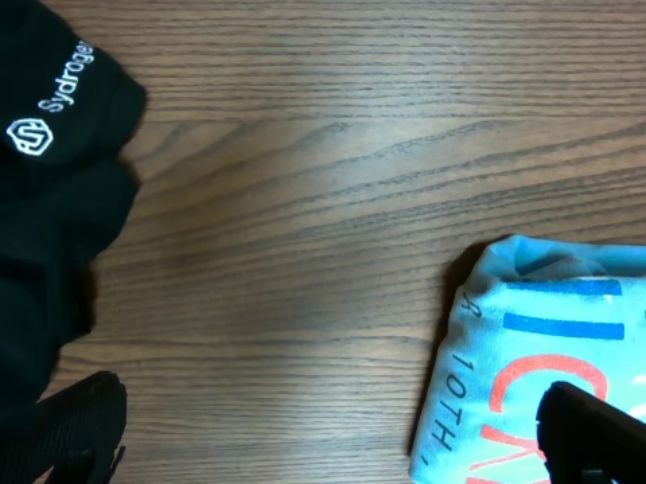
How far is the spot at pixel (125, 235) from me, looking through this camera in cm? Number only. 24.4
Which of these two is further from the camera: the spot at pixel (57, 163), the spot at pixel (638, 43)? spot at pixel (638, 43)
is the camera less than 20 centimetres away from the spot at pixel (304, 171)
Yes or no? no
Who is nearer to the camera, the spot at pixel (163, 434) or the spot at pixel (163, 38)? spot at pixel (163, 38)
